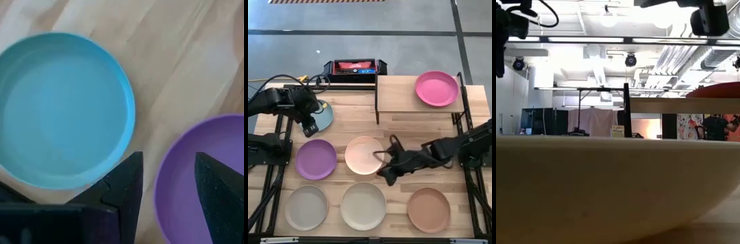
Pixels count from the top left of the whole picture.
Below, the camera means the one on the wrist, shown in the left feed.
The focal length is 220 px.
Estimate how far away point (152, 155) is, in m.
0.283
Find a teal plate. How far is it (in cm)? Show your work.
Pixel: (56, 108)
Edges: (56, 33), (56, 189)
Apparent span = 189 - 33 = 156 px
Physical span: about 18.8 cm
Distance from the camera = focal length * physical span / apparent span = 220 * 18.8 / 156 = 26.5 cm
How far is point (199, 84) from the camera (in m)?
0.281
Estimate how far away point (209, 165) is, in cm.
8.8
